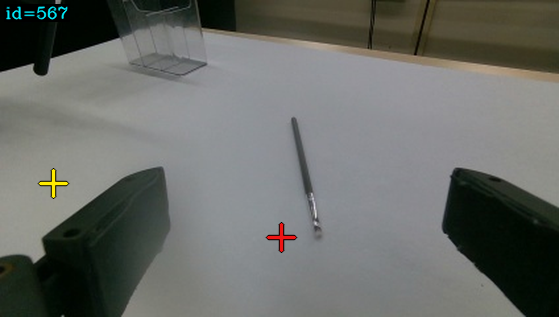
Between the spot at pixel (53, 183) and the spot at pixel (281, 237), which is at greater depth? The spot at pixel (53, 183).
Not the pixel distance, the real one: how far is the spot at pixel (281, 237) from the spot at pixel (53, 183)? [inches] 8 inches.
